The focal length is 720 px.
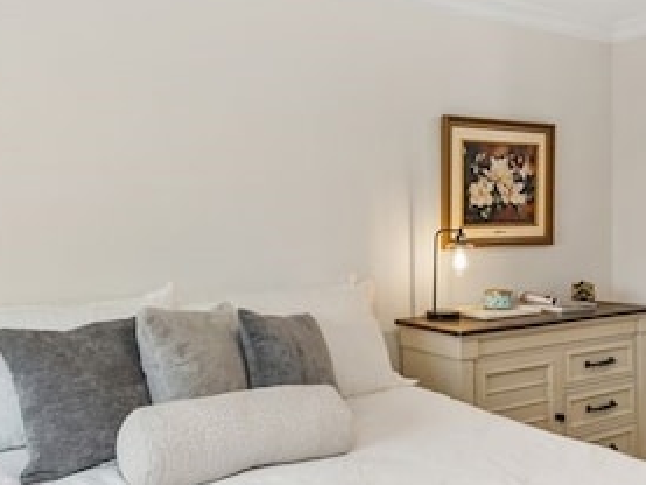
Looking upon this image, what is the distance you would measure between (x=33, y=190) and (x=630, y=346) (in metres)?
2.65

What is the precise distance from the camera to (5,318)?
2.11 metres

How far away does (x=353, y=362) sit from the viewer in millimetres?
2495

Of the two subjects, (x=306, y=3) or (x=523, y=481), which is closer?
(x=523, y=481)

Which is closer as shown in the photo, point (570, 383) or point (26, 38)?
point (26, 38)

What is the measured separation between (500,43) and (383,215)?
3.64ft

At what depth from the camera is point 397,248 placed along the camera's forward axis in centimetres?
321

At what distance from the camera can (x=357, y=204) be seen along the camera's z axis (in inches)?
122

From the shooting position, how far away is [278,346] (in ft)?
7.00

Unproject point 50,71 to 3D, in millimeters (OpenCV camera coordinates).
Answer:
(-910, -574, 2421)

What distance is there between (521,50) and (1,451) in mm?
2913

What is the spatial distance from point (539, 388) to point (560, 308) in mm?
495

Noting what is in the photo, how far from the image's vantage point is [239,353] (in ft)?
6.96

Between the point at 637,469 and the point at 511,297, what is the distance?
62.9 inches

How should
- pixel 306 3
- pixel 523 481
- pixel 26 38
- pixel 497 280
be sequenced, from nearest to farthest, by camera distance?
1. pixel 523 481
2. pixel 26 38
3. pixel 306 3
4. pixel 497 280

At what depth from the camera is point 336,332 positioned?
8.29 feet

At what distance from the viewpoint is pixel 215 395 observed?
192 cm

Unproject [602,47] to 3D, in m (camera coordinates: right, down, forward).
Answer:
(1.54, -1.07, 3.91)

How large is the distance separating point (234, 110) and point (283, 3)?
50 centimetres

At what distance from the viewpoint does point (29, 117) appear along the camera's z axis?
2392 millimetres

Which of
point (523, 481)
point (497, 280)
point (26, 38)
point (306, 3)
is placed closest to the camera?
point (523, 481)

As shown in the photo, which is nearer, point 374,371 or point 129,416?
point 129,416

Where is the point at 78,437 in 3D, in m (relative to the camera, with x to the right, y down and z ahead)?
(-0.61, 0.49, 1.81)
